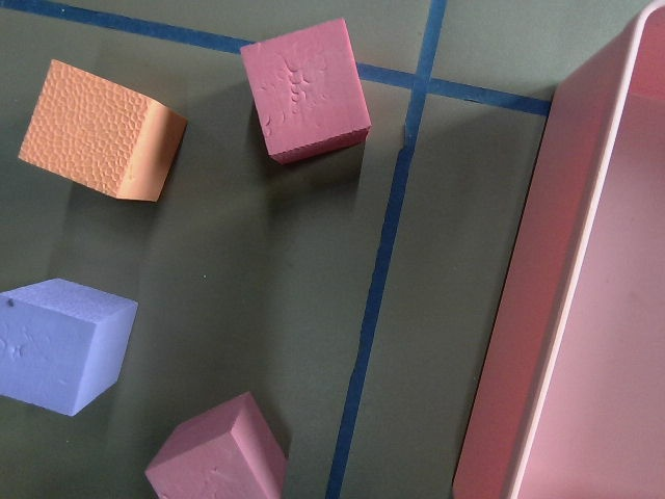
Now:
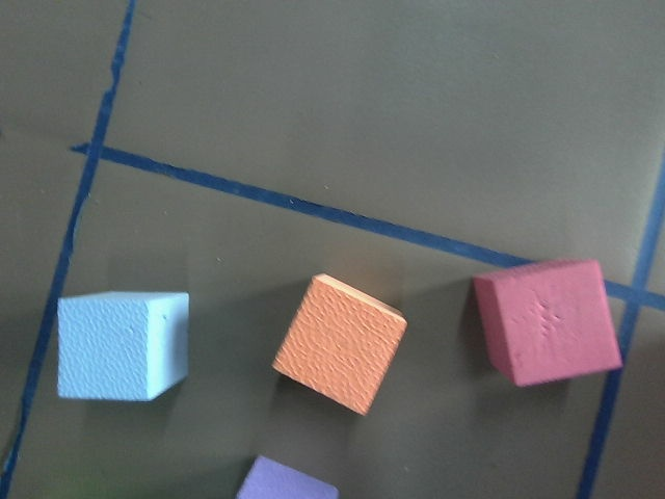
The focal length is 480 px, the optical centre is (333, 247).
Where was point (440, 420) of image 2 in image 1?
[235, 226]
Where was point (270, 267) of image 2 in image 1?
hidden
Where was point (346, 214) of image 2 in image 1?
[122, 18]
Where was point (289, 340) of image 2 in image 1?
[32, 128]
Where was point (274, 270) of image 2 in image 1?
hidden
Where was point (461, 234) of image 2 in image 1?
[243, 30]
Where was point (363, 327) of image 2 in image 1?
[108, 108]
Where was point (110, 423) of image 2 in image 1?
out of view
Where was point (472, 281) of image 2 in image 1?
hidden
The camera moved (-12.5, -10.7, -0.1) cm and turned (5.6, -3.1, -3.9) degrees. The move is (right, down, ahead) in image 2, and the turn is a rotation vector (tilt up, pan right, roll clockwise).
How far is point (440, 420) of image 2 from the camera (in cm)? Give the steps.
In image 1: (235, 226)
Lens distortion: small
With the camera's turn undone = (235, 226) rotated by (-5.6, 3.1, 3.9) degrees = (262, 267)
Disparity in x = 262 − 440 = -178 px
Pixels from centre = 262 − 333 = -71 px
Depth = (focal length × move right − pixels from centre × move ahead) / disparity = (480 × (-12.5) − (-71) × (-0.1)) / (-178) = (-6000 − 7.1) / (-178) = -6007.1 / (-178) = 33.7 cm
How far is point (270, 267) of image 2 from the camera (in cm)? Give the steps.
In image 1: hidden, so can't triangulate
Depth by eye ≈ 35.0 cm
